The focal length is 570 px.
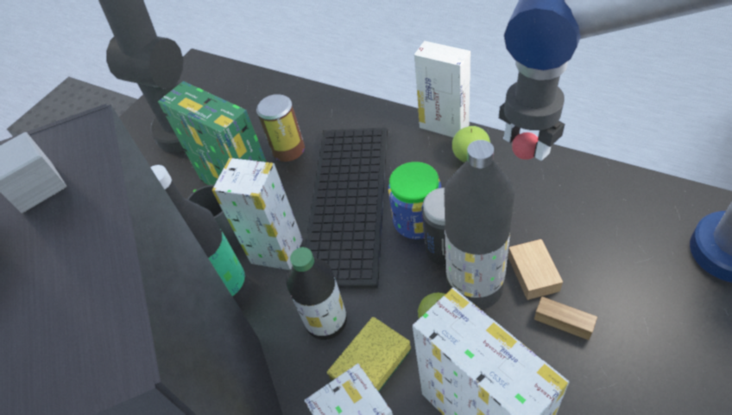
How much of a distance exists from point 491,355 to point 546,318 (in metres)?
0.27

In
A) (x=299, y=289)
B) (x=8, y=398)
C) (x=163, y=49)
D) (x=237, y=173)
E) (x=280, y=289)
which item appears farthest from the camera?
(x=163, y=49)

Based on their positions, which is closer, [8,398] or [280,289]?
[8,398]

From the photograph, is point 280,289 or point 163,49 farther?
point 163,49

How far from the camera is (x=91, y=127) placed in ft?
1.63

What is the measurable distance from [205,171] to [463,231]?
552 mm

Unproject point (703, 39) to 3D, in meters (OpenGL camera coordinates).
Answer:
(1.334, 0.663, -2.252)

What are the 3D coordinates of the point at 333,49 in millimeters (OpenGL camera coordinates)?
(-143, 696, -2521)

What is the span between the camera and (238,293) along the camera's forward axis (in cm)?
91.2

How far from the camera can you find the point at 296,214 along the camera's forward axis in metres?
1.04

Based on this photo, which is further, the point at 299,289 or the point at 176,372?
the point at 299,289

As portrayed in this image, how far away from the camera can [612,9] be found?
0.64m

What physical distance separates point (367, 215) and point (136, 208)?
572 millimetres

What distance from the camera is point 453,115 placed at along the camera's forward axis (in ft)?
3.48

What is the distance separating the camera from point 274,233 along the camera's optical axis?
884 millimetres

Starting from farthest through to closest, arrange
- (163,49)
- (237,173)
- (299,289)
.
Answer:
(163,49) > (237,173) > (299,289)

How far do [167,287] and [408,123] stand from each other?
2.536 ft

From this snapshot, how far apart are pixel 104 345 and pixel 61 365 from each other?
0.089 ft

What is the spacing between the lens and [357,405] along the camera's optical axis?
0.62 m

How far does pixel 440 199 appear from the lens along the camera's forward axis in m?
0.86

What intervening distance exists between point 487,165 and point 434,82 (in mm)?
400

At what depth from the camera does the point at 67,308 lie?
1.260ft

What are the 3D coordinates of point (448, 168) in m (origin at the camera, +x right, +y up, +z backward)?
(0.153, 0.073, -1.062)
